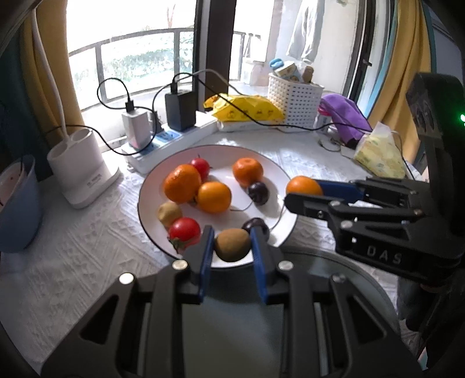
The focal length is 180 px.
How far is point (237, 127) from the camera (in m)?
0.337
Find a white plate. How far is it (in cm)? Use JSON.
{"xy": [221, 158], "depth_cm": 25.0}
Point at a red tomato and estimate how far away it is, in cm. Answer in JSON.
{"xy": [184, 233], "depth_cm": 14.7}
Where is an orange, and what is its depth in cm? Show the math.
Position in the image: (181, 185)
Endpoints: (169, 198), (197, 170)
Size in the image = √((197 - 169)² + (198 - 170)²) = 40 px
Physical size ≈ 4.3 cm
Distance from the camera = focal length × physical size / size in the image = 180 × 4.3 / 40 = 19.4 cm
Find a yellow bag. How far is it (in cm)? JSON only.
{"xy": [257, 106], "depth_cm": 31.4}
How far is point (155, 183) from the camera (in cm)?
19.7
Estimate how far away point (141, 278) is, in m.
0.071
